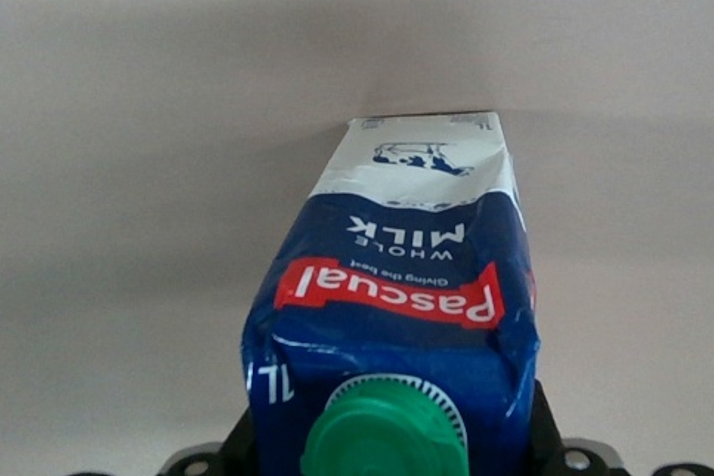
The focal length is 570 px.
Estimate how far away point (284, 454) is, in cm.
11.9
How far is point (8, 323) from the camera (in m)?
0.326
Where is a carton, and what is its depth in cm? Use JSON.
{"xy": [405, 281], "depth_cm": 14.2}
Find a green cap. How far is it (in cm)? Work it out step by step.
Position in the image: (385, 456)
Edges: (300, 461), (467, 461)
Span in pixels = 467 - 300 = 167 px
True span: about 3.3 cm
Depth = focal length * true span / span in pixels = 570 * 3.3 / 167 = 11.3 cm
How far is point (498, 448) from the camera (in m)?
0.118
